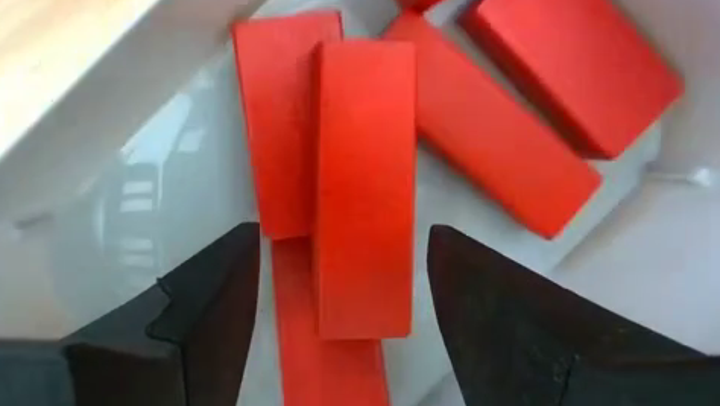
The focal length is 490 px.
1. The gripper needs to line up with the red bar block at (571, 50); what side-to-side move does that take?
0.070 m to the right.
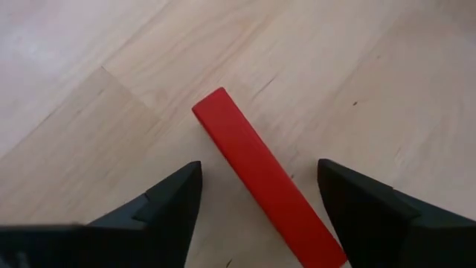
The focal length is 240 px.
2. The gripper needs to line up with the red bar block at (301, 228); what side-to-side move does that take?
0.012 m to the right.
